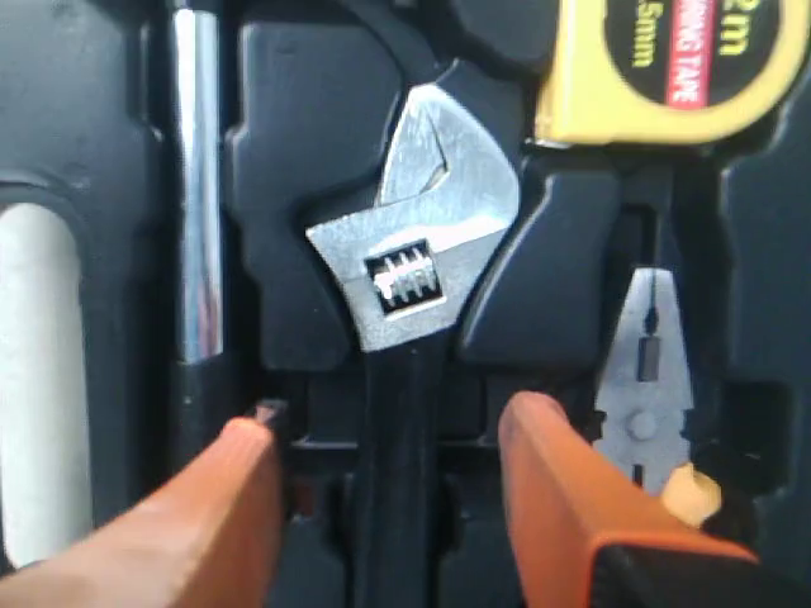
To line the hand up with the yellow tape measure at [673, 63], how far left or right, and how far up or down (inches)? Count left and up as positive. -2.3, +2.7
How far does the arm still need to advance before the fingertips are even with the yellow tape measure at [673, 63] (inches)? 1.6
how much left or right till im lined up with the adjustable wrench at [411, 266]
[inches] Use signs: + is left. -0.1
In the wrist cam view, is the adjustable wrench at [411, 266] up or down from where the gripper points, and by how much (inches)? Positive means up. +1.0
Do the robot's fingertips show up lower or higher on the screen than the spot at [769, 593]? higher
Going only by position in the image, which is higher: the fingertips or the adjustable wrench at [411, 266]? the adjustable wrench at [411, 266]
